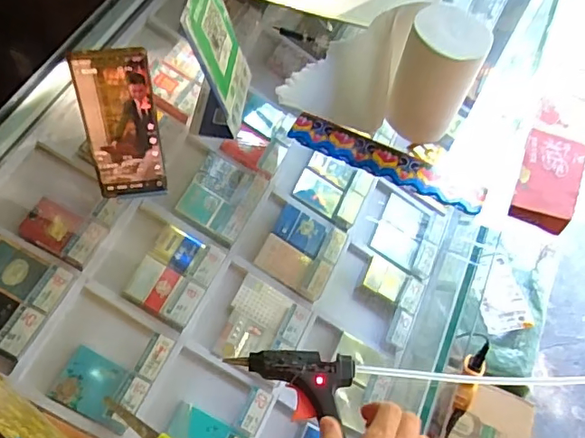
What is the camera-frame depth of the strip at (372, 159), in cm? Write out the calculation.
Edge pixels: (292, 125), (481, 205)
Actual span parallel to the image plane ≈ 25.0 cm
Span in the image = √((481 − 292)² + (205 − 125)²) = 205 px
Focal length ≈ 520 px
Depth = focal length × actual span ÷ span in the image = 520 × 25.0 ÷ 205 = 63.4 cm
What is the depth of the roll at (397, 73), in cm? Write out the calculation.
Edge pixels: (277, 88), (471, 87)
Actual span parallel to the image plane ≈ 23.1 cm
Span in the image = √((471 − 277)² + (88 − 87)²) = 194 px
Depth = focal length × actual span ÷ span in the image = 520 × 23.1 ÷ 194 = 61.9 cm
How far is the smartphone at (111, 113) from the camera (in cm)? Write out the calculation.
Edge pixels: (105, 49), (129, 196)
Actual span parallel to the image plane ≈ 15.6 cm
Span in the image = √((129 − 105)² + (196 − 49)²) = 149 px
Depth = focal length × actual span ÷ span in the image = 520 × 15.6 ÷ 149 = 54.4 cm
